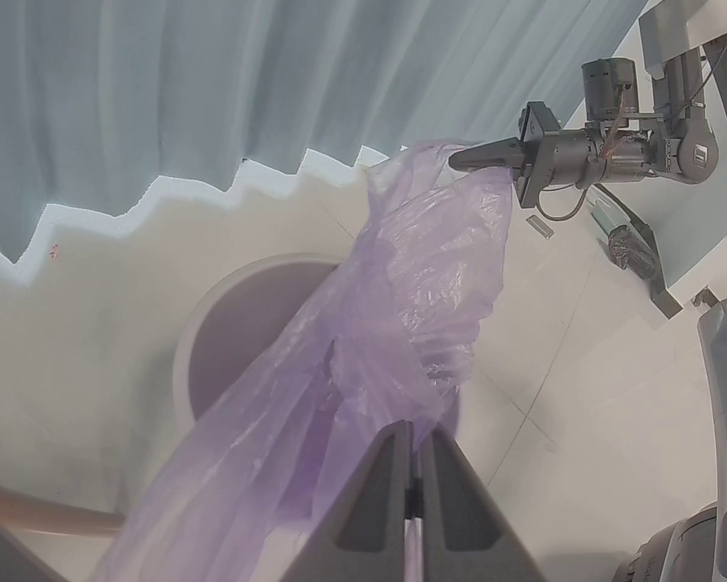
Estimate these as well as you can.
the point at 663,344 z distance from camera (centimeters) = 90.1
range the point at 274,231 to the point at 663,344 (centimeters) = 139.1
measured depth of the point at 551,134 (centimeters) = 21.8
measured depth of the point at 195,393 (centimeters) = 20.0
depth at the point at 619,231 (centimeters) = 119.7
the point at 329,103 vs the point at 199,80 depth delta (centimeters) = 26.5
the point at 274,231 distance from lens (centimeters) = 62.7
